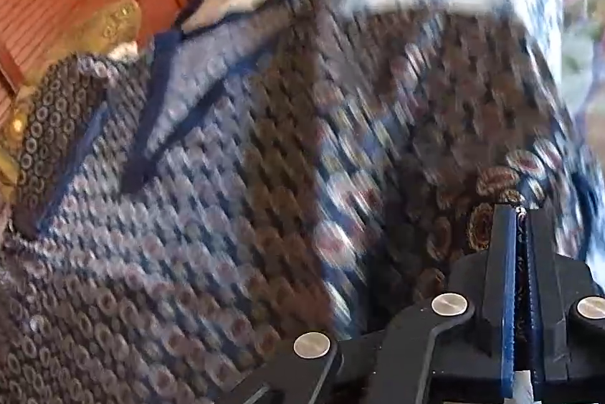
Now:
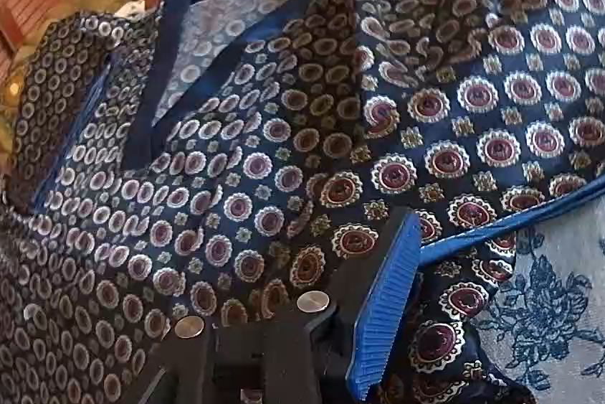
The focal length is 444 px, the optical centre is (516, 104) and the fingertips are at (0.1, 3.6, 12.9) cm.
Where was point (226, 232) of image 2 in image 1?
[206, 244]
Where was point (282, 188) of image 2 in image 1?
[252, 204]
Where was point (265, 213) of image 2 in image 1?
[238, 226]
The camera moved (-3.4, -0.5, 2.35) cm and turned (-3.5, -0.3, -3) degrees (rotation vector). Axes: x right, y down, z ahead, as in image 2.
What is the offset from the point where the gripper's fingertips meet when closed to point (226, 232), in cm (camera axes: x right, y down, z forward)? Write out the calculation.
Same point in image 1: (206, 244)
Lens distortion: too large to triangulate
Depth ≈ 15.9 cm
Right of the camera ≈ -12.8 cm
Down from the camera ≈ 5.7 cm
Offset = (right, down, depth) - fingertips = (-12.8, 5.7, 15.9) - (0.1, 3.6, 12.9) = (-12.9, 2.1, 3.0) cm
Would closing now pinch that exact spot? no
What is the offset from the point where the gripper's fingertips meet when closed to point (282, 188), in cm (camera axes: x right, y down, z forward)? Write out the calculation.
Same point in image 1: (252, 204)
Lens distortion: too large to triangulate
Depth ≈ 17.2 cm
Right of the camera ≈ -10.2 cm
Down from the camera ≈ 3.7 cm
Offset = (right, down, depth) - fingertips = (-10.2, 3.7, 17.2) - (0.1, 3.6, 12.9) = (-10.3, 0.1, 4.3) cm
Would closing now pinch that exact spot? no
